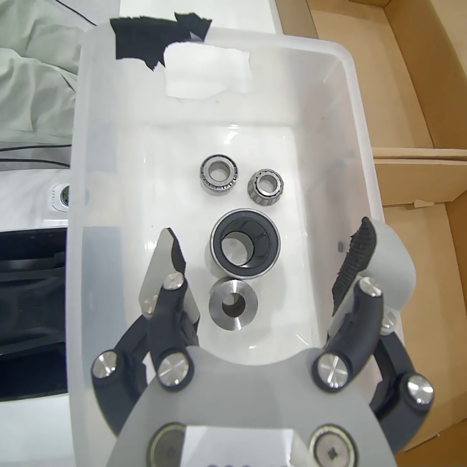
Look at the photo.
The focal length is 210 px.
The real width of the metal cylinder near (x=233, y=304) is roughly 0.037 meters.
